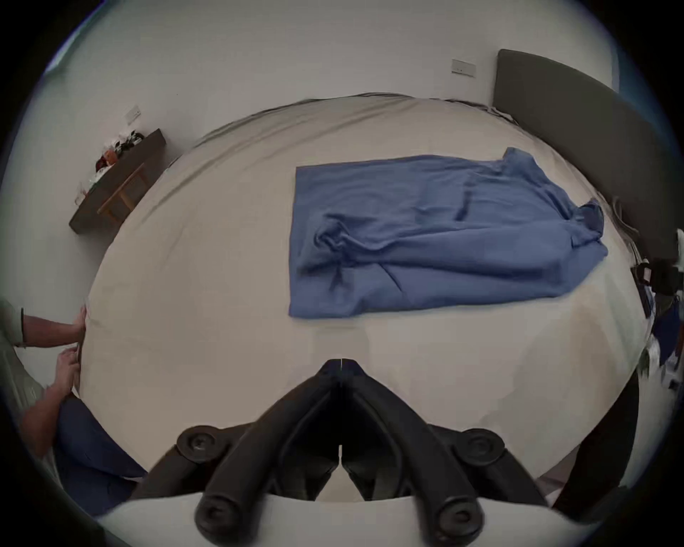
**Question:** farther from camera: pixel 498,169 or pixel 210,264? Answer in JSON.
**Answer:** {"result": "pixel 498,169"}

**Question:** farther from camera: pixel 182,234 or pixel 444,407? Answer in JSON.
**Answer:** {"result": "pixel 182,234"}

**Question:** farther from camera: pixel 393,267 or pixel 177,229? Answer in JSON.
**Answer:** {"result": "pixel 177,229"}

